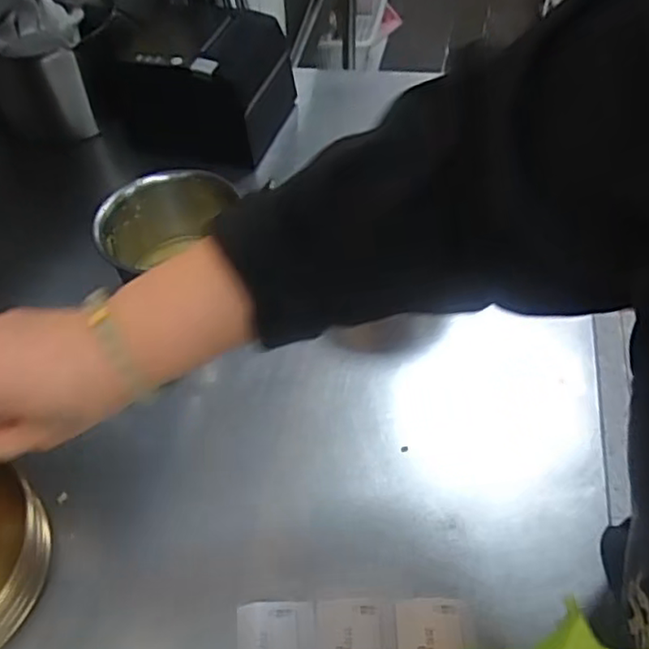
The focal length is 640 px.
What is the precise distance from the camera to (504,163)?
286mm

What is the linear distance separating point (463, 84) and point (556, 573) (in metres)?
0.34

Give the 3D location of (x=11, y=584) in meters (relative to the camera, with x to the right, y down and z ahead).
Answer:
(-0.234, 0.195, 0.455)

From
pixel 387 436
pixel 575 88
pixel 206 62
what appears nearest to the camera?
pixel 575 88

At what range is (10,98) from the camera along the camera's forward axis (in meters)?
0.79

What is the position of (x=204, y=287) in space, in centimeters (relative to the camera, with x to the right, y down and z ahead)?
(-6.2, -1.8, 32.6)

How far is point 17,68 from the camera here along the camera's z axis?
760mm

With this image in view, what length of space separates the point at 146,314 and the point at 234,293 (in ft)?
0.15

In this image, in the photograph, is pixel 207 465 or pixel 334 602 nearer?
pixel 334 602

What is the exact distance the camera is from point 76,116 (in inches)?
32.67

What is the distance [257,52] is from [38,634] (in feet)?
2.12

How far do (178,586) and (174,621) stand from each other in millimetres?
26

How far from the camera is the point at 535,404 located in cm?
55.7

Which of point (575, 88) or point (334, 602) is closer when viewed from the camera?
point (575, 88)

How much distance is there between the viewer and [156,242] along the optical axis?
66.0 cm

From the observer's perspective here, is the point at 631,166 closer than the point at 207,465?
Yes

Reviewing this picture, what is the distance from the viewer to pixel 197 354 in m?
0.33

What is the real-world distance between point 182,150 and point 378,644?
2.051 feet

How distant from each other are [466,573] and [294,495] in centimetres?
14.4

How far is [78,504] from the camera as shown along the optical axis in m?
0.51

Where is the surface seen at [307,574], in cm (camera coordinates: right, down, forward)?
(-1.3, 18.6, 46.0)

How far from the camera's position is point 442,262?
32.7 cm

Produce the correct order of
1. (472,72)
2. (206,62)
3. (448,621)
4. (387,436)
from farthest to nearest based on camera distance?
(206,62)
(387,436)
(448,621)
(472,72)
